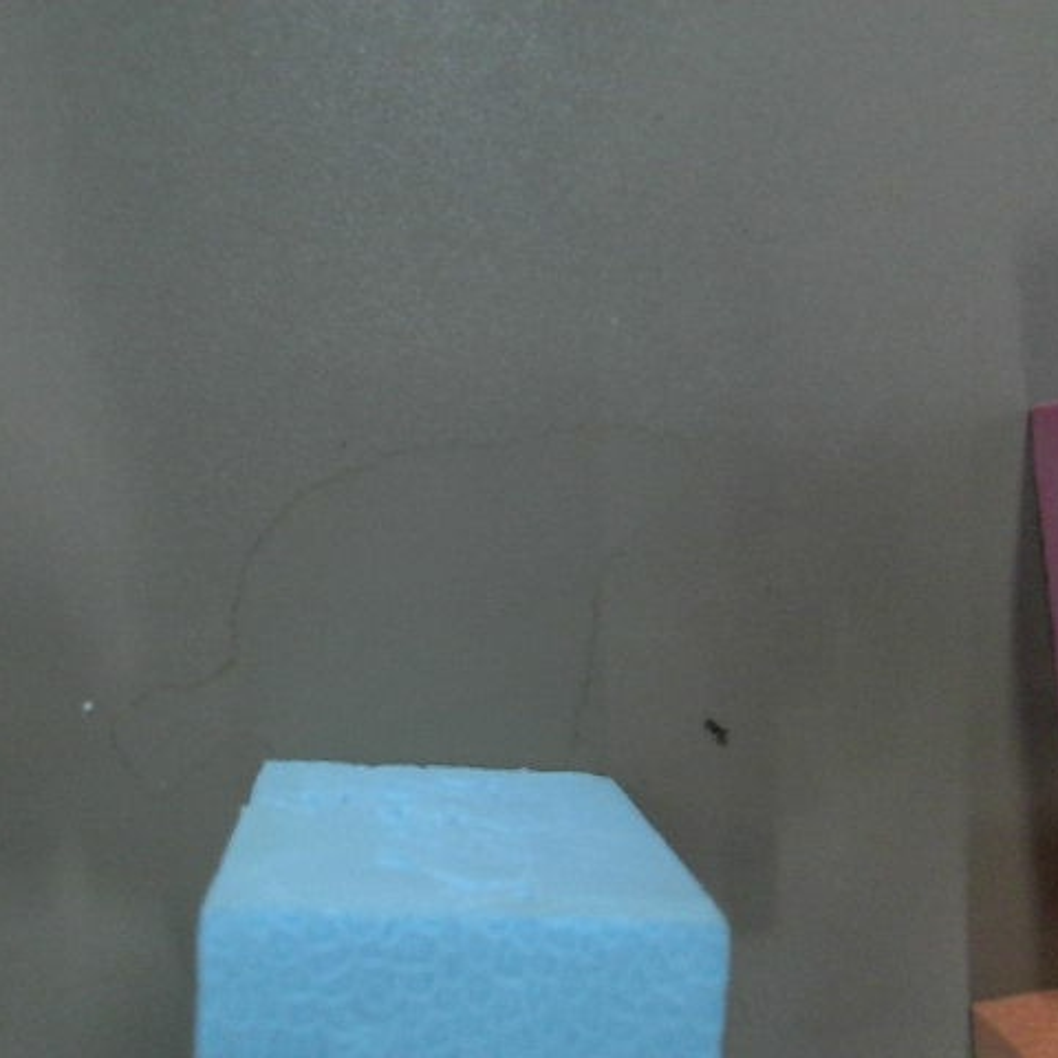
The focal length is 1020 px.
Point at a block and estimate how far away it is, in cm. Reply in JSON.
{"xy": [397, 913], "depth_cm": 11.0}
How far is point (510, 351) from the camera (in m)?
0.171
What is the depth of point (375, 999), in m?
0.109
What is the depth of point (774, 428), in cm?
17.3
